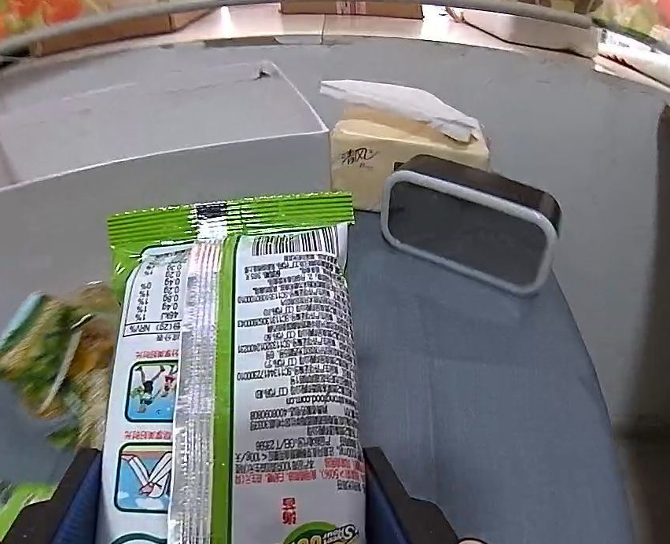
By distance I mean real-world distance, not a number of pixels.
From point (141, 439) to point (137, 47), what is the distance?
57.2 cm

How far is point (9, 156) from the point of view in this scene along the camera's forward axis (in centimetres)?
40.1

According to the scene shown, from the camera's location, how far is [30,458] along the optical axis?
223 millimetres

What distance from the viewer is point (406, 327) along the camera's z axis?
1.065 ft

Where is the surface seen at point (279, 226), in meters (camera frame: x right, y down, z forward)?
(-0.016, -0.014, 0.142)

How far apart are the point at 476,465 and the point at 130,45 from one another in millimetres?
602

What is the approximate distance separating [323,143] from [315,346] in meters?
0.197

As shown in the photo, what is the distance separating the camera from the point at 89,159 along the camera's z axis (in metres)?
0.429

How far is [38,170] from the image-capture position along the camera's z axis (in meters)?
0.418

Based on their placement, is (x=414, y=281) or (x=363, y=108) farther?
(x=363, y=108)

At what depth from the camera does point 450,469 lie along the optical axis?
240 millimetres

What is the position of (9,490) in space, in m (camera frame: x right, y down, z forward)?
(-0.159, 0.108, 0.182)

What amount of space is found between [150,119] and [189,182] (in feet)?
0.661

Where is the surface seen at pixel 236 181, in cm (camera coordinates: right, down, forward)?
(-5.7, -5.4, 28.3)

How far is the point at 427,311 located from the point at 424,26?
0.458m

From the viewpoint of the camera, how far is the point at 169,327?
118 millimetres

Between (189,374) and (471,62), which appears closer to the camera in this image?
(189,374)

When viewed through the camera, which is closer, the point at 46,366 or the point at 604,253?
the point at 46,366

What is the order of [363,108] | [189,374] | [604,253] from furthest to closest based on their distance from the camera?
[604,253] > [363,108] > [189,374]

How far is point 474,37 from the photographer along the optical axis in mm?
563

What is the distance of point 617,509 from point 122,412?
10.38 inches

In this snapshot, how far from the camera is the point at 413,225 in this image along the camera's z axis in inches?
14.82

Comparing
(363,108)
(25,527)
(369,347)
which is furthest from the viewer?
(363,108)
